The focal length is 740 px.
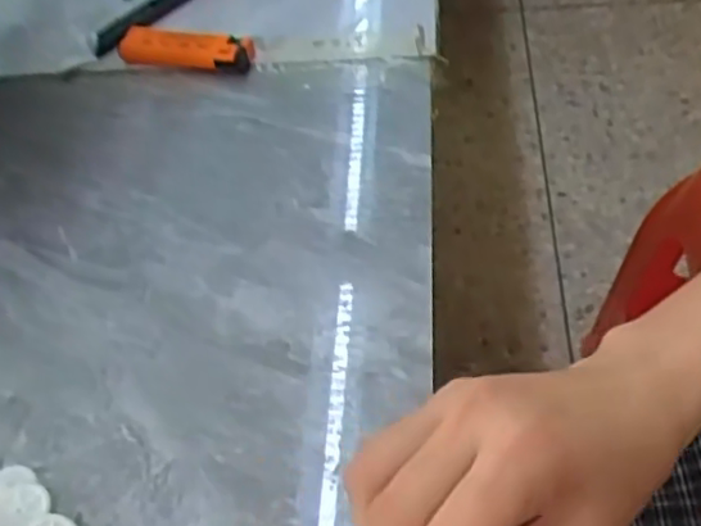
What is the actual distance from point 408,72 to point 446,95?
1266 mm

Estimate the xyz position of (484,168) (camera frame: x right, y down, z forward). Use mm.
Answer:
(269, -189, 1472)

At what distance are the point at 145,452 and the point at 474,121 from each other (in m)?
1.382

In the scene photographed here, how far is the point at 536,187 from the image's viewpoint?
1434 millimetres

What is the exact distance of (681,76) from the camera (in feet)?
5.310

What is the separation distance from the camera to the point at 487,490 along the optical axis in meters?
0.213

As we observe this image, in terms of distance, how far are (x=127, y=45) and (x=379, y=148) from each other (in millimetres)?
182

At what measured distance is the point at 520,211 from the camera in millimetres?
1392

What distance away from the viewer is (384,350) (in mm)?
312

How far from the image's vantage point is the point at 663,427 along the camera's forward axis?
9.78 inches

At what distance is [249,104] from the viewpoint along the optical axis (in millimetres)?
422

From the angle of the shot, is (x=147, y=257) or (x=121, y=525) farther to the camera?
(x=147, y=257)

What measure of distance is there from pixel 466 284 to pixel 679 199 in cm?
48.1

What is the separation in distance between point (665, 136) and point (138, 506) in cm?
143.5

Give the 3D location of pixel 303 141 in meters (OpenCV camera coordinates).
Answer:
(-0.025, -0.066, 0.400)

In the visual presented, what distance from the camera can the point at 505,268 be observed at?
1290mm

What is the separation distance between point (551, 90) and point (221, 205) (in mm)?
1404

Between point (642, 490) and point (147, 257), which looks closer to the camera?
point (642, 490)

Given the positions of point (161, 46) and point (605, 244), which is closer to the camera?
point (161, 46)

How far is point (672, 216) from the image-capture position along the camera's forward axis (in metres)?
0.811

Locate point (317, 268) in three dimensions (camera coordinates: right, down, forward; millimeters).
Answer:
(-15, 3, 341)

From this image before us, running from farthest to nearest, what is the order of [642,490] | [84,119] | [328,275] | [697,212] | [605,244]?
[605,244] → [697,212] → [84,119] → [328,275] → [642,490]

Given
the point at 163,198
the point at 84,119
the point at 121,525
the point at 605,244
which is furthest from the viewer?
the point at 605,244
